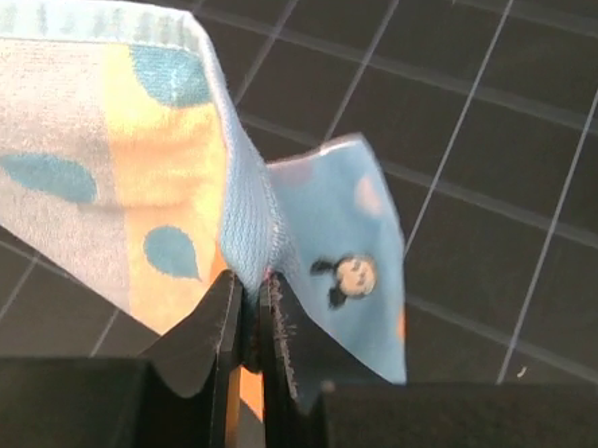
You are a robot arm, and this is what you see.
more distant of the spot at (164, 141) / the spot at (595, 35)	The spot at (595, 35).
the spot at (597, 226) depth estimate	46.5 cm.
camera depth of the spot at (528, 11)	54.9 cm.
